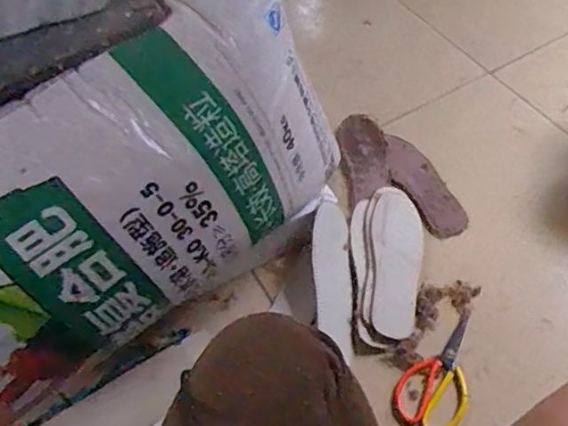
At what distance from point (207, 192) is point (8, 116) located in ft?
0.69

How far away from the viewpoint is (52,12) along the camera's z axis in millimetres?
643

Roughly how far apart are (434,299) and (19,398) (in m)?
0.52

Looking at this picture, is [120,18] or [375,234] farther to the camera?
[375,234]

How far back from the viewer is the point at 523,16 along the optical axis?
119.6 centimetres

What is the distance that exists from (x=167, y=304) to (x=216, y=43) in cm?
30.4

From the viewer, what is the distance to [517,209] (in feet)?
2.82

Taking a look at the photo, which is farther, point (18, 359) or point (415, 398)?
point (415, 398)

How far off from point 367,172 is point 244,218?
34.5cm

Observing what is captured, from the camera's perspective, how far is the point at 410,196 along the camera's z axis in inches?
35.64

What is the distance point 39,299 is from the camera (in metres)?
0.58

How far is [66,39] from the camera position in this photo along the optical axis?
0.64 metres

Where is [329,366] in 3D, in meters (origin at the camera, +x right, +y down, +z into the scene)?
(0.049, 0.156, 0.559)

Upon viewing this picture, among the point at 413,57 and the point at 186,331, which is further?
the point at 413,57

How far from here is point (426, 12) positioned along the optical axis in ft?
4.16

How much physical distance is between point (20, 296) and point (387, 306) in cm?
45.4

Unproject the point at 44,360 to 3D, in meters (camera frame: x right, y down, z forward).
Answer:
(-0.237, 0.151, 0.616)

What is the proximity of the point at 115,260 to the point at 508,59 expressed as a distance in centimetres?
90.3

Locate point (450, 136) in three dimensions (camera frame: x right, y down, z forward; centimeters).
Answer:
(31.5, -14.2, 99.0)

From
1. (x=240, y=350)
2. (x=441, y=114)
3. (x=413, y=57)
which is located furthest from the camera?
(x=413, y=57)

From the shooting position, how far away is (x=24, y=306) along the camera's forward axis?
581mm

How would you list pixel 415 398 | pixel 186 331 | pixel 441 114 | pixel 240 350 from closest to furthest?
1. pixel 240 350
2. pixel 415 398
3. pixel 186 331
4. pixel 441 114

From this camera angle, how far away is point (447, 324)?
0.77 meters
